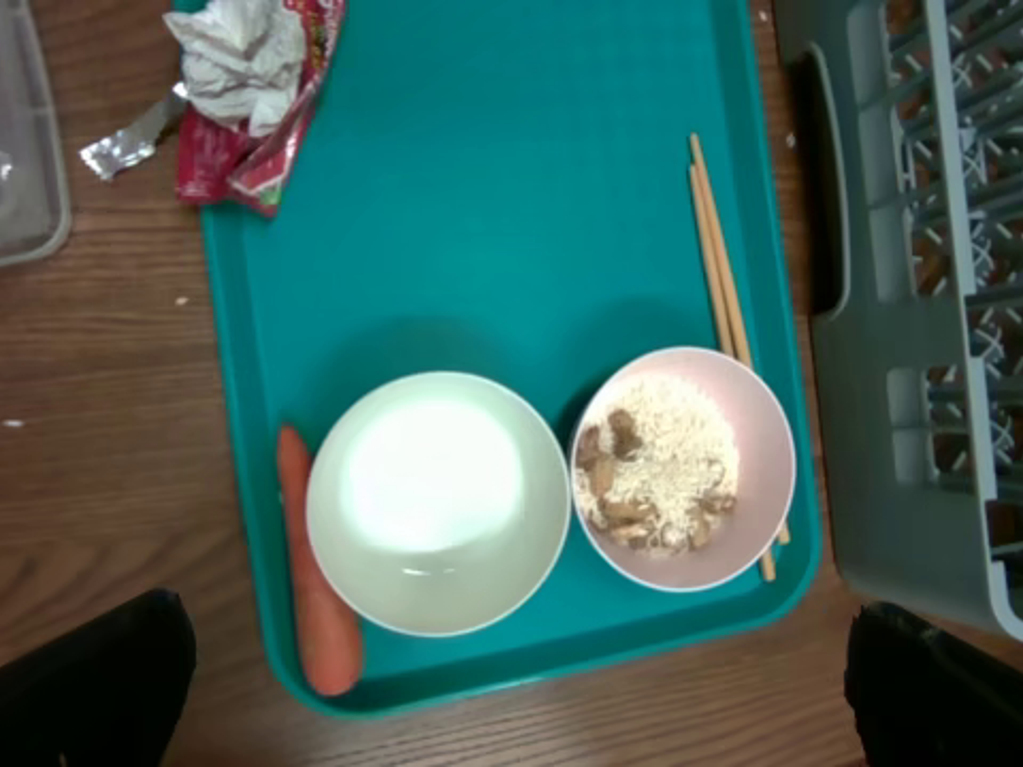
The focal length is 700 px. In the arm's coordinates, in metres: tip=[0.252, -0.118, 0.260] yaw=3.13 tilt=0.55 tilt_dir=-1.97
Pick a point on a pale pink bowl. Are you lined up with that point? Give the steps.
Pale pink bowl: pixel (693, 572)
Spot straight below the gripper: (401, 475)
Offset right in the image ≈ 0.147 m
Offset up in the image ≈ -0.047 m
Image right, in the arm's axes = (cos(yaw), sin(yaw)) = (cos(3.13), sin(3.13)) = (-1.000, 0.012)
Image up, in the arm's axes = (-sin(yaw), cos(yaw)) = (-0.012, -1.000)
Move = offset right × image right + offset up × image up = 0.147 × (-1.000, 0.012) + (-0.047) × (-0.012, -1.000) = (-0.146, 0.049) m
Target = tip + move = (0.252, -0.118) + (-0.146, 0.049) = (0.106, -0.069) m
Distance to move = √((-0.146)² + 0.049²) = 0.154 m
Lined up (within 0.02 m)? 0.154 ≥ 0.02, so no
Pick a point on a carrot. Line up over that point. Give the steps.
Carrot: pixel (329, 621)
Spot straight below the gripper: (401, 475)
Offset right in the image ≈ -0.033 m
Offset up in the image ≈ -0.065 m
Image right, in the arm's axes = (cos(yaw), sin(yaw)) = (cos(3.13), sin(3.13)) = (-1.000, 0.012)
Image up, in the arm's axes = (-sin(yaw), cos(yaw)) = (-0.012, -1.000)
Move = offset right × image right + offset up × image up = -0.033 × (-1.000, 0.012) + (-0.065) × (-0.012, -1.000) = (0.034, 0.065) m
Target = tip + move = (0.252, -0.118) + (0.034, 0.065) = (0.286, -0.053) m
Distance to move = √(0.034² + 0.065²) = 0.073 m
Lined up already (within 0.02 m)? 0.073 ≥ 0.02, so no
